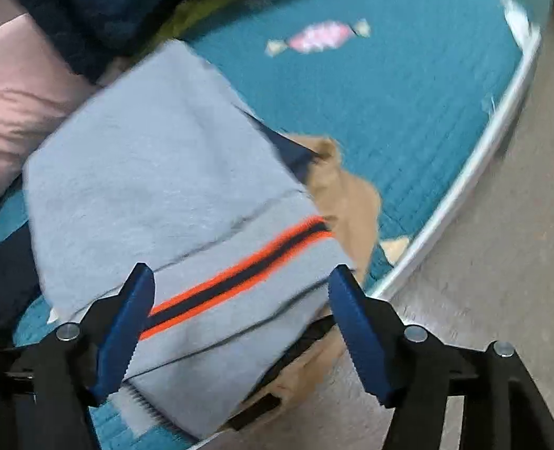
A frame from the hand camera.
Input: Of the surface at (x=105, y=20) and the surface at (x=209, y=203), which one is farther from the camera?
Options: the surface at (x=209, y=203) | the surface at (x=105, y=20)
Output: the surface at (x=105, y=20)
Input: Find the depth of the surface at (x=271, y=284).
Options: 19.4 cm | 29.8 cm | 45.8 cm | 12.7 cm
Output: 19.4 cm
Input: Work out how far the surface at (x=219, y=81) is from the surface at (x=271, y=284).
Options: 18.7 cm | 38.6 cm | 4.4 cm | 9.1 cm
Output: 18.7 cm
Input: Is the distance from the camera to the surface at (x=294, y=417) smaller than the distance from the camera to the surface at (x=219, y=81)?
Options: No | Yes
Output: No
